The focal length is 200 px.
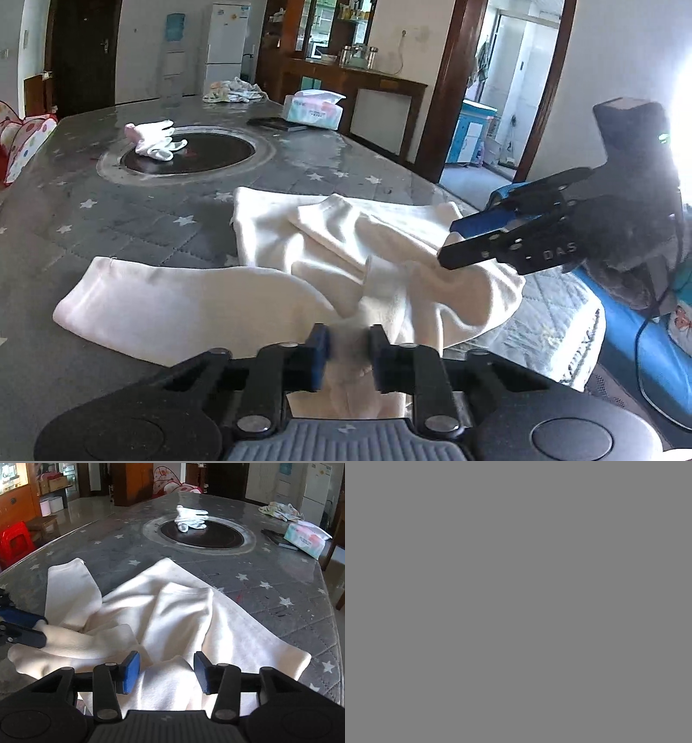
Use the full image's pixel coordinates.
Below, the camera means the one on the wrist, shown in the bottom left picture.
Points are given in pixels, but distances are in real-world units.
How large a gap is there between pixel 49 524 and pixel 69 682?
2148 mm

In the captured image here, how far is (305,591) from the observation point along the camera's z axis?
1.091 ft

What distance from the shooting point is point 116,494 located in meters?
3.108

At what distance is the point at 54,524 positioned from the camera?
67.50 inches

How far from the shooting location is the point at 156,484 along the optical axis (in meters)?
3.352

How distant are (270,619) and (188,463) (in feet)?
13.214

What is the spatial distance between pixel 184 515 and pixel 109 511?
296.2cm

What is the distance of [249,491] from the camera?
3.566 meters

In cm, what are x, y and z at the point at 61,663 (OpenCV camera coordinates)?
(-10.3, 5.6, 16.0)

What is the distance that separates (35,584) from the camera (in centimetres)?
32.0

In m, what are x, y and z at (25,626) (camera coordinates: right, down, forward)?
(-0.161, 0.025, 0.176)

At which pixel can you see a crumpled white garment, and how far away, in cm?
[180,614], 25.7 cm

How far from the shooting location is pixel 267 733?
0.142ft

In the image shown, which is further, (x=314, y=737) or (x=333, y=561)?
(x=333, y=561)

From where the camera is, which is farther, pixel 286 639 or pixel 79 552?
pixel 79 552

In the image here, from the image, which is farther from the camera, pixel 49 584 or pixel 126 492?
pixel 126 492

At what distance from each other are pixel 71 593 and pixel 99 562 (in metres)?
0.110

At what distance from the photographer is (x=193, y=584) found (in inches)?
12.40
